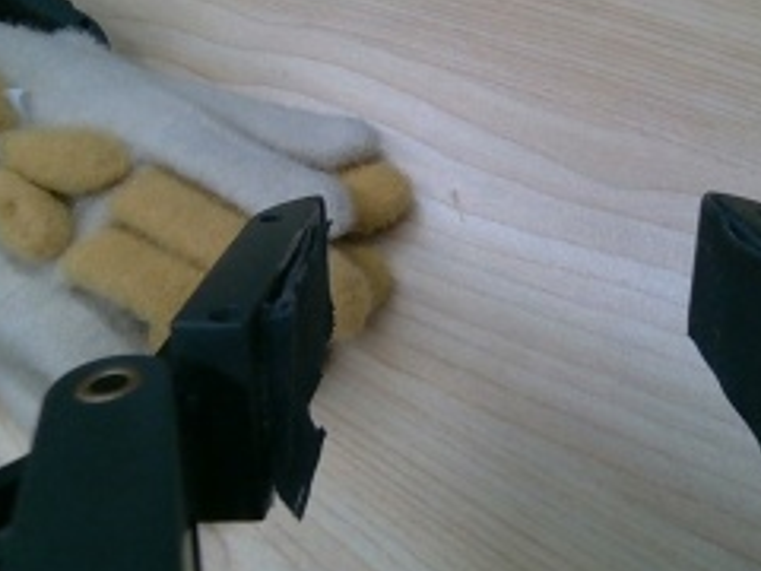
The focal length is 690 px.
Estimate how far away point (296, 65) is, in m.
0.223
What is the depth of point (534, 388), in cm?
16.1
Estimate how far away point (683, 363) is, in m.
0.158
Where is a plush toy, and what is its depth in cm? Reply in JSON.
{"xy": [26, 182], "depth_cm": 17.0}
